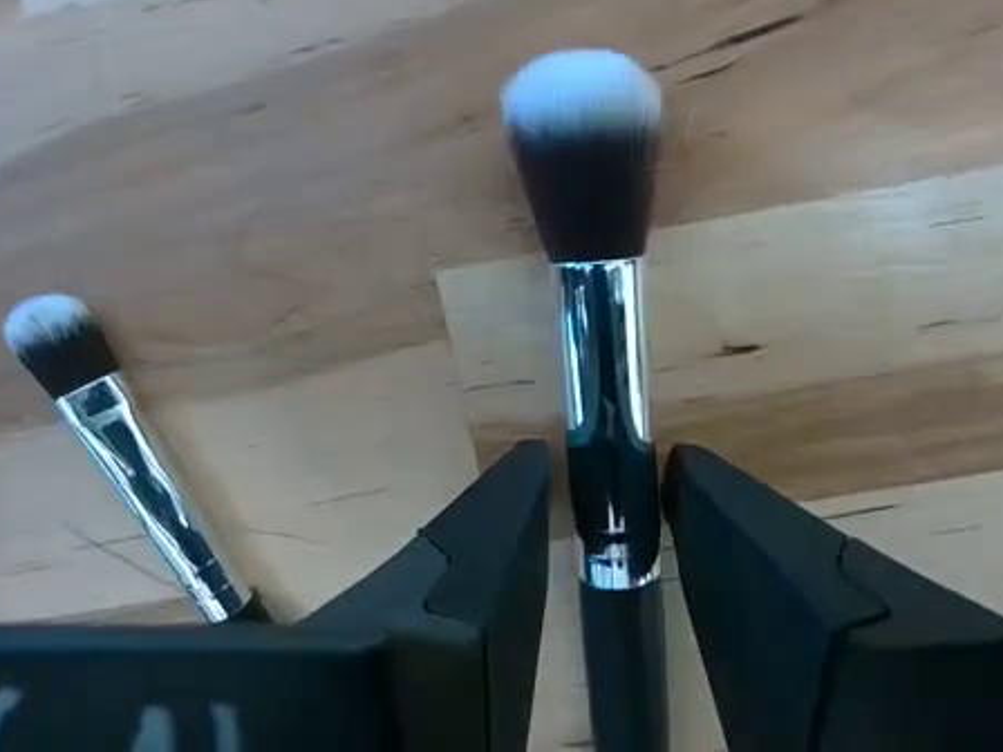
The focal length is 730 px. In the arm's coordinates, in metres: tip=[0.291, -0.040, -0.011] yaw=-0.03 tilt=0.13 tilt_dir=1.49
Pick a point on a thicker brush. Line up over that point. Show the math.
Thicker brush: at (580, 99)
Spot straight below the gripper: (625, 482)
Offset right in the image ≈ -0.007 m
Offset up in the image ≈ 0.053 m
Image right, in the arm's axes = (cos(yaw), sin(yaw)) = (cos(-0.03), sin(-0.03)) = (1.000, -0.030)
Image up, in the arm's axes = (-sin(yaw), cos(yaw)) = (0.030, 1.000)
Move = offset right × image right + offset up × image up = -0.007 × (1.000, -0.030) + 0.053 × (0.030, 1.000) = (-0.005, 0.053) m
Target = tip + move = (0.291, -0.040) + (-0.005, 0.053) = (0.286, 0.013) m
Length of the move = √((-0.005)² + 0.053²) = 0.053 m
Lined up already (within 0.02 m)? 0.053 ≥ 0.02, so no
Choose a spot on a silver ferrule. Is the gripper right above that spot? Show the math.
Silver ferrule: at (97, 406)
Spot straight below the gripper: (625, 482)
Offset right in the image ≈ -0.074 m
Offset up in the image ≈ 0.013 m
Image right, in the arm's axes = (cos(yaw), sin(yaw)) = (cos(-0.03), sin(-0.03)) = (1.000, -0.030)
Image up, in the arm's axes = (-sin(yaw), cos(yaw)) = (0.030, 1.000)
Move = offset right × image right + offset up × image up = -0.074 × (1.000, -0.030) + 0.013 × (0.030, 1.000) = (-0.074, 0.015) m
Target = tip + move = (0.291, -0.040) + (-0.074, 0.015) = (0.217, -0.025) m
Length of the move = √((-0.074)² + 0.015²) = 0.076 m
Lined up (within 0.02 m)? 0.076 ≥ 0.02, so no
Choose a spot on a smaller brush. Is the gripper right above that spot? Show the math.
Smaller brush: at (57, 341)
Spot straight below the gripper: (625, 482)
Offset right in the image ≈ -0.079 m
Offset up in the image ≈ 0.023 m
Image right, in the arm's axes = (cos(yaw), sin(yaw)) = (cos(-0.03), sin(-0.03)) = (1.000, -0.030)
Image up, in the arm's axes = (-sin(yaw), cos(yaw)) = (0.030, 1.000)
Move = offset right × image right + offset up × image up = -0.079 × (1.000, -0.030) + 0.023 × (0.030, 1.000) = (-0.078, 0.025) m
Target = tip + move = (0.291, -0.040) + (-0.078, 0.025) = (0.213, -0.015) m
Length of the move = √((-0.078)² + 0.025²) = 0.082 m
Lined up (within 0.02 m)? 0.082 ≥ 0.02, so no
